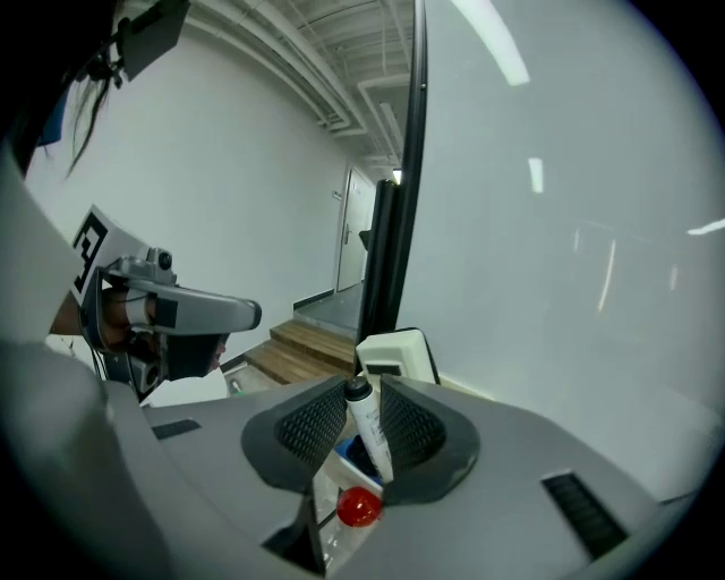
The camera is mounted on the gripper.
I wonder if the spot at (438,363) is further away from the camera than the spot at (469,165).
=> Yep
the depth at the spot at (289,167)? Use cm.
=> 139.4 centimeters
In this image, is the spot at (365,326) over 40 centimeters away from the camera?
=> Nope
